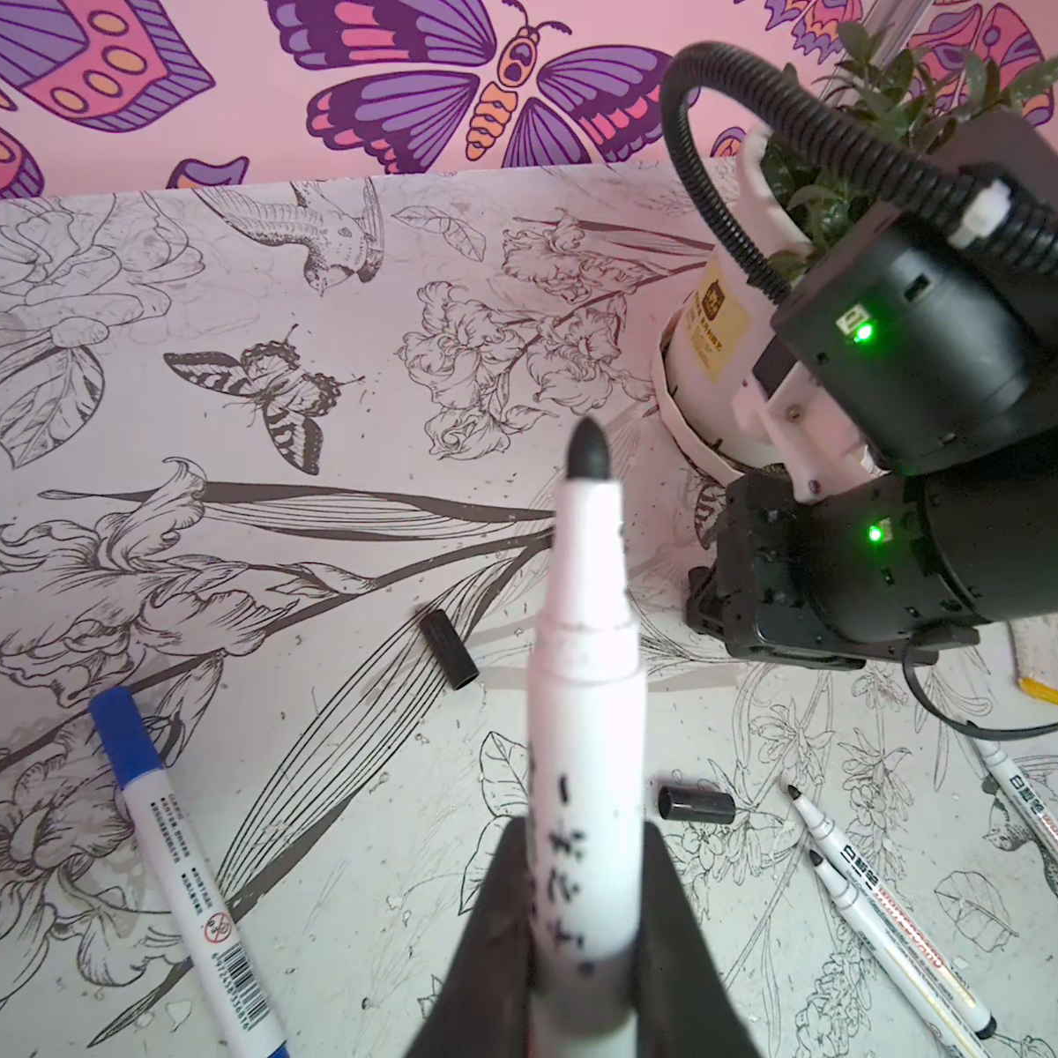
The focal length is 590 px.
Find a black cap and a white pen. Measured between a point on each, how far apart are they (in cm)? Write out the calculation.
Black cap: pixel (457, 663), depth ≈ 27.0 cm
White pen: pixel (586, 681), depth ≈ 6.2 cm
Gap in the image plane ≈ 7.3 cm
Depth gap = 27.0 − 6.2 = 20.8 cm
Distance = √(gap in the image plane² + depth gap²) = √(7.3² + 20.8²) = 22.0 cm
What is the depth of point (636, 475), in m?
0.370
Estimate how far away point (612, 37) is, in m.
0.455
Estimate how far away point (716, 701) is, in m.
0.315
